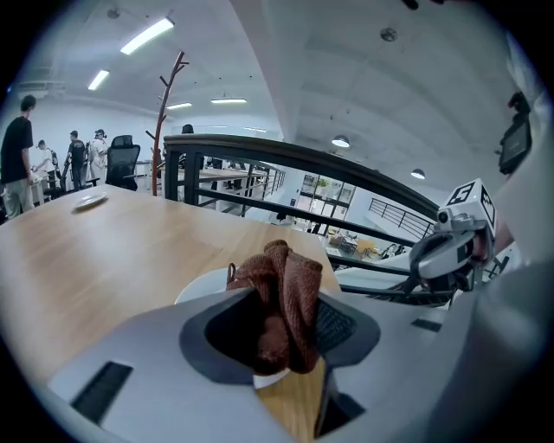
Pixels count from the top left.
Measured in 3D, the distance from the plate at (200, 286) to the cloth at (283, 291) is 4.5 in.
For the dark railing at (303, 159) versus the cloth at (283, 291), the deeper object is the dark railing.
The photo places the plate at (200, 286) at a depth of 5.5 in.
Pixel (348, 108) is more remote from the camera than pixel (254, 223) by 78.0 in.
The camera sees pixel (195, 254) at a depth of 8.1 in.
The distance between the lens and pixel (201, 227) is 11.7 in.
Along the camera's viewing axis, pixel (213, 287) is 5.7 in out.
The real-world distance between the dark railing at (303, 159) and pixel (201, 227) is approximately 14.8 in.
